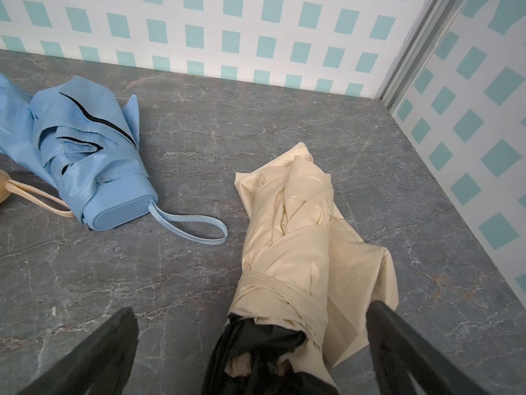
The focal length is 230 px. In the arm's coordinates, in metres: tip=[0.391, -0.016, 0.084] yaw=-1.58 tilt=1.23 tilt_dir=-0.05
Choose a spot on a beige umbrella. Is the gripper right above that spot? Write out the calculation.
Beige umbrella: at (297, 245)
Spot straight below the gripper: (243, 339)
Error right in the picture ≈ 0.034 m
Error up in the picture ≈ 0.051 m
Picture right, in the arm's axes = (cos(yaw), sin(yaw)) = (cos(-1.58), sin(-1.58)) = (-0.009, -1.000)
Picture up, in the arm's axes = (-sin(yaw), cos(yaw)) = (1.000, -0.009)
Move = error right · picture right + error up · picture up = 0.034 · (-0.009, -1.000) + 0.051 · (1.000, -0.009) = (0.051, -0.034) m
Goal = tip + move = (0.391, -0.016) + (0.051, -0.034) = (0.442, -0.050) m
Length of the move = √(0.051² + (-0.034)²) = 0.061 m
Lined up (within 0.02 m)? 0.061 ≥ 0.02, so no
